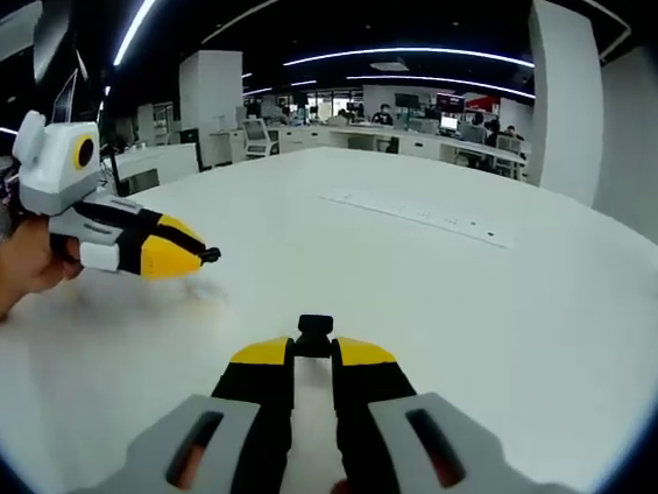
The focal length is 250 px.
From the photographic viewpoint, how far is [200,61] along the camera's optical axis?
10.099 feet

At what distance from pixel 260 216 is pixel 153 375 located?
0.843ft

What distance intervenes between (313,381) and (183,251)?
0.446ft

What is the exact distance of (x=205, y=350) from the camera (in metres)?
0.143

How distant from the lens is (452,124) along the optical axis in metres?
4.013

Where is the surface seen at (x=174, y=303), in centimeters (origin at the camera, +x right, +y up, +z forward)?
(-13.3, -5.1, 17.6)

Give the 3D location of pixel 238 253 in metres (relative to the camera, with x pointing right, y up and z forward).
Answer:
(-0.097, -0.007, 0.248)

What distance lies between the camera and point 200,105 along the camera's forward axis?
11.435 feet

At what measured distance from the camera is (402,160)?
2.434ft

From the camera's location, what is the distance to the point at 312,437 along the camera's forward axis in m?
0.101

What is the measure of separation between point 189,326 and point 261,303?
0.062 m

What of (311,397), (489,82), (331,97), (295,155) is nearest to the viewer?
(311,397)

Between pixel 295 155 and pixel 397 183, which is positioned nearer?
pixel 397 183

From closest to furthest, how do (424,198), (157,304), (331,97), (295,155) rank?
(157,304) < (424,198) < (295,155) < (331,97)

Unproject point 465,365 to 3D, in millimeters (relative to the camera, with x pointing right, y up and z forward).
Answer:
(91, -79, 129)

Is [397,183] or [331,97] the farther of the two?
[331,97]

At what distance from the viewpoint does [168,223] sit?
0.179 m

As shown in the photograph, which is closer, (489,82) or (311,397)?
(311,397)

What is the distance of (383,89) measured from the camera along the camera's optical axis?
4639mm

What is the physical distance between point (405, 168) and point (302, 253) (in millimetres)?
497

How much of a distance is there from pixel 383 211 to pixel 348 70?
5.845 metres

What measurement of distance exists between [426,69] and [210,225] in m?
5.918

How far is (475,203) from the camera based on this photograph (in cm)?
39.1
